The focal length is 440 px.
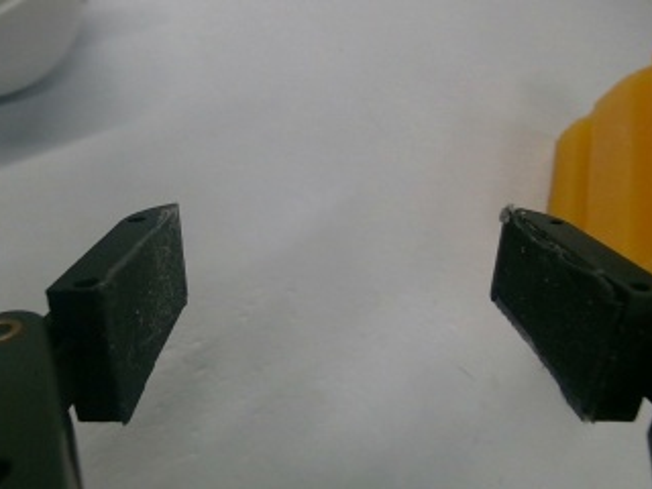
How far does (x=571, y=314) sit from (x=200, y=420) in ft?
0.348

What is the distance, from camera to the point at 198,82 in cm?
19.2

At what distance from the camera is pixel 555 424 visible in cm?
16.1

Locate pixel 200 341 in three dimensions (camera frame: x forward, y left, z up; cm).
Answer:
(14.4, 4.1, -3.2)

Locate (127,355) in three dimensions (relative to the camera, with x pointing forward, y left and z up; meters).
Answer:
(0.077, 0.035, -0.020)

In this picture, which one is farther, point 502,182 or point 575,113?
point 575,113

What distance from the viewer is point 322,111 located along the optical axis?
202mm

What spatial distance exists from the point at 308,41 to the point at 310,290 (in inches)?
5.24

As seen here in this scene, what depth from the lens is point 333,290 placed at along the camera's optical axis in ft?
0.536

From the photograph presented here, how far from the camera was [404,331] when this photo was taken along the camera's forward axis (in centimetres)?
16.3

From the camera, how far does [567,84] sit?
0.840 ft

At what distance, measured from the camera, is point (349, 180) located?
0.616ft

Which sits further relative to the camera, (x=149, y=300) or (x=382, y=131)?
(x=382, y=131)

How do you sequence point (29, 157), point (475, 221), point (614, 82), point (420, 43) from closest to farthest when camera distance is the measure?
point (29, 157) < point (475, 221) < point (420, 43) < point (614, 82)

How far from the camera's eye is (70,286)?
0.226 ft

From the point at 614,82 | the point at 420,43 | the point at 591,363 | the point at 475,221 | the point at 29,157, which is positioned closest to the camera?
the point at 591,363

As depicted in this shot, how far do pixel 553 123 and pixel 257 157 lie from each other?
0.161 m

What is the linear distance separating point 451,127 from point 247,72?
3.97 inches

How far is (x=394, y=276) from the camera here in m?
0.172

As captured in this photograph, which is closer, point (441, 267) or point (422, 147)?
point (441, 267)

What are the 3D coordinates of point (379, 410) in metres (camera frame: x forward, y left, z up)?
(0.148, -0.018, -0.055)

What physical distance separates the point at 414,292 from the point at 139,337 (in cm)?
11.3

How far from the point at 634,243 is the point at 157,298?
145 millimetres
